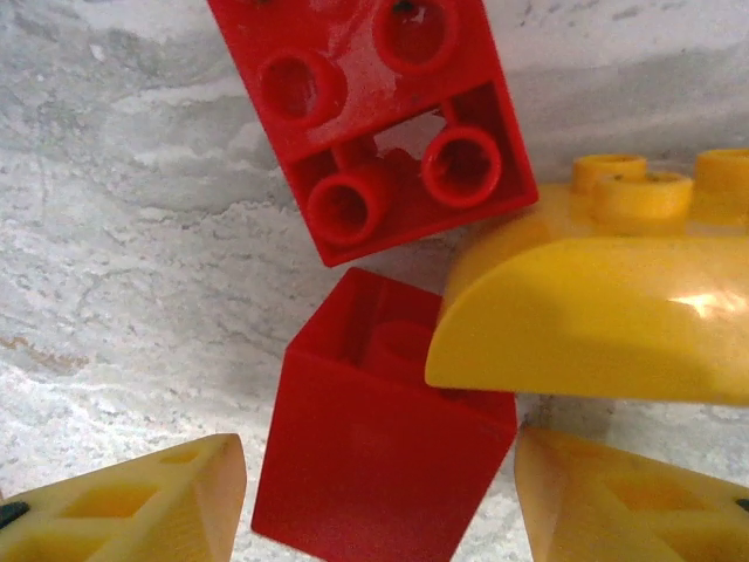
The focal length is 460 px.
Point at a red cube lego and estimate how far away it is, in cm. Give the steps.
Pixel: (375, 399)
Opposite edges: (277, 392), (499, 466)
Apparent size = √((499 - 277)² + (466 - 392)²) = 234 px
Physical size ≈ 3.1 cm
Distance from the camera = focal length · physical size / apparent size = 460 · 3.1 / 234 = 6.1 cm
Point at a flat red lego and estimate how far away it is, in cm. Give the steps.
Pixel: (375, 117)
Opposite edges: (267, 134), (500, 63)
Apparent size = √((500 - 267)² + (134 - 63)²) = 244 px
Physical size ≈ 3.0 cm
Distance from the camera = focal length · physical size / apparent size = 460 · 3.0 / 244 = 5.7 cm
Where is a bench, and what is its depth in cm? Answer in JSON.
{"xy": [118, 234], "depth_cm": 9.8}
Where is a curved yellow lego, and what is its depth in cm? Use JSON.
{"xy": [585, 317], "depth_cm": 4.9}
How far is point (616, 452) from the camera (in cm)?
7.8
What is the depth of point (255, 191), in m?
0.09
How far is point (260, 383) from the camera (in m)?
0.10
